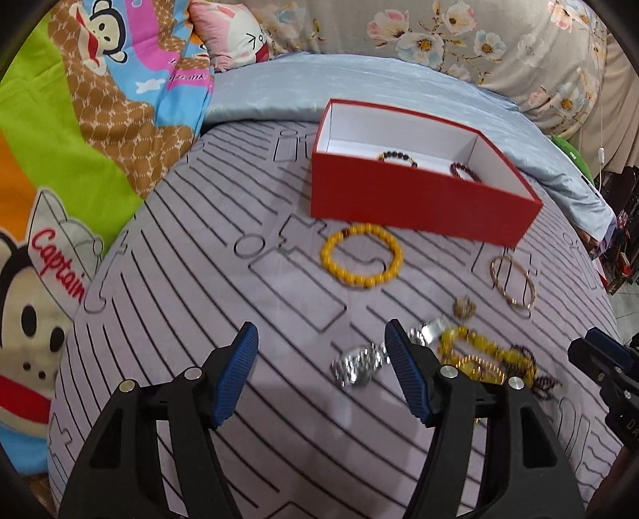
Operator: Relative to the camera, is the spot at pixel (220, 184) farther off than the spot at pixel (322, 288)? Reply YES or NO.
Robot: YES
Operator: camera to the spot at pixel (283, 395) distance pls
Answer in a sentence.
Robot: Seen from the camera, the spot at pixel (283, 395) lies at a depth of 129 mm.
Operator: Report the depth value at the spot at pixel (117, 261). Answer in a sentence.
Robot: The spot at pixel (117, 261) has a depth from the camera of 175 mm.
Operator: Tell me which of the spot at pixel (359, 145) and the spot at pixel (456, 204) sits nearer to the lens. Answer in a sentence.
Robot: Depth-wise, of the spot at pixel (359, 145) and the spot at pixel (456, 204), the nearer is the spot at pixel (456, 204).
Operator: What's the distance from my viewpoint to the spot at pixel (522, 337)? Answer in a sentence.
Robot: The distance from the camera to the spot at pixel (522, 337) comes out to 150 mm.
